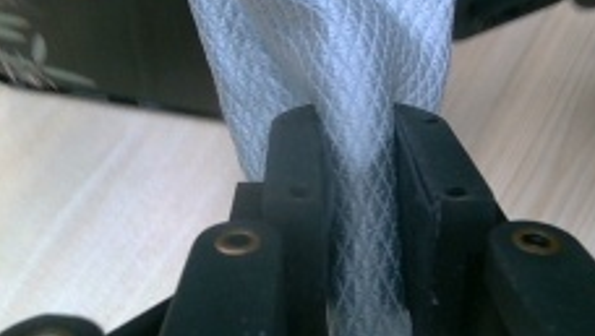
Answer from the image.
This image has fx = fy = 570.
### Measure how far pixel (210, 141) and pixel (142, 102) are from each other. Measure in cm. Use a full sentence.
Pixel (142, 102) lies at a distance from pixel (210, 141) of about 3cm.

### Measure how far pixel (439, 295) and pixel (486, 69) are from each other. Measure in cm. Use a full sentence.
Pixel (486, 69) lies at a distance from pixel (439, 295) of about 20cm.

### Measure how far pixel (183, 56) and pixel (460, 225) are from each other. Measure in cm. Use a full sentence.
Pixel (460, 225) lies at a distance from pixel (183, 56) of about 14cm.

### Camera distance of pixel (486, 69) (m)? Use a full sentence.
Pixel (486, 69) lies at roughly 0.25m from the camera.

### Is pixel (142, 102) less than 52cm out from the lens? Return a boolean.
true

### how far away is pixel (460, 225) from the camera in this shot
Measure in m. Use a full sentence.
Seen from the camera, pixel (460, 225) lies at a depth of 0.07m.

